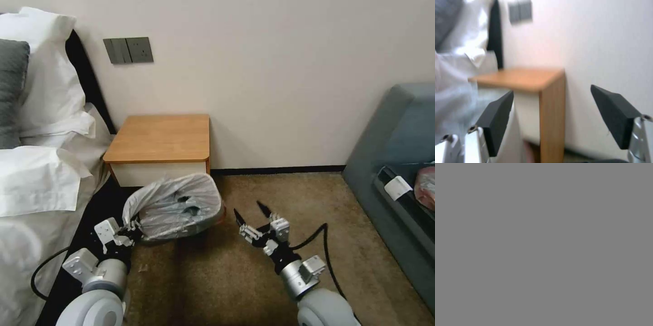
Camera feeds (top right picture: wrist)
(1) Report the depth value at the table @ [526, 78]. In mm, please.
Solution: It's roughly 501 millimeters from the lens.
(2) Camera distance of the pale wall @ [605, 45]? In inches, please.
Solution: Somewhere near 21.9 inches.
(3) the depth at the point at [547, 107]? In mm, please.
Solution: Looks like 425 millimeters.
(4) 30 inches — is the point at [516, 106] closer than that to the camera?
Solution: yes
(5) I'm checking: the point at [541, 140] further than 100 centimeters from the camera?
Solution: no
